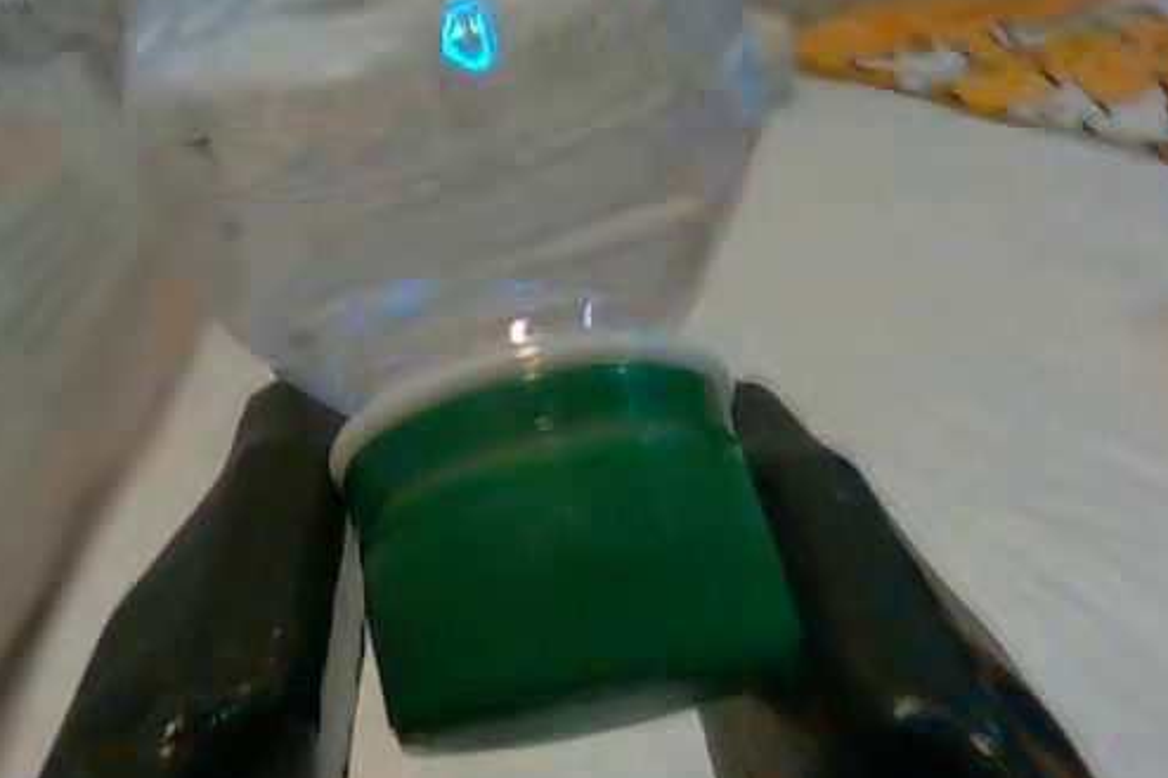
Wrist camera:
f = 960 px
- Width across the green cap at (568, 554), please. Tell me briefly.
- roughly 28 millimetres
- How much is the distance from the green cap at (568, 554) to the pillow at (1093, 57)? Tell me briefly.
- I'd say 991 millimetres.
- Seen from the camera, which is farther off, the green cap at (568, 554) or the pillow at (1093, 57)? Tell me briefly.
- The pillow is the farther one.
